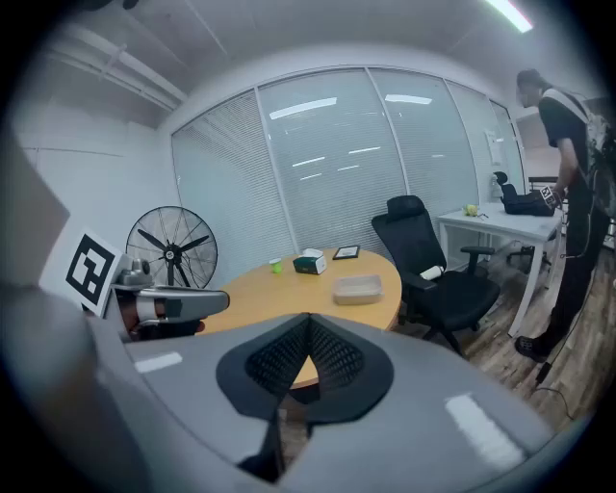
> Which is farther out, the point at column 312, row 115 or the point at column 207, row 186? Answer in a sentence.
Of the point at column 312, row 115 and the point at column 207, row 186, the camera is farther from the point at column 207, row 186.
> How much distance lies between the point at column 335, row 114 and the point at column 395, row 172, point to point? Answer in a sentence.
The direct distance between the point at column 335, row 114 and the point at column 395, row 172 works out to 73.2 cm.
> Could you estimate how far the point at column 198, row 229 is from the camera? Answer in a sentence.
In camera coordinates, the point at column 198, row 229 has a depth of 108.0 cm.
> Depth reading at the point at column 395, row 172? Answer in a sentence.
The estimated depth of the point at column 395, row 172 from the camera is 109.0 cm.
> Estimate, in the real 3D scene, the distance from the point at column 207, row 186 to the point at column 319, row 141. Answer in a sentence.
As the crow flies, the point at column 207, row 186 to the point at column 319, row 141 is 111.4 cm.
> If I'm looking through this camera, how far away is the point at column 285, row 246? Answer in a sentence.
The range from the camera to the point at column 285, row 246 is 128.0 cm.
> I'd like the distance from the camera to the point at column 319, row 141. Answer in a sentence.
The distance from the camera to the point at column 319, row 141 comes out to 107.1 cm.
> From where this photo was taken, how far away is the point at column 335, row 114? Answer in a sentence.
The point at column 335, row 114 lies at roughly 100.7 cm from the camera.
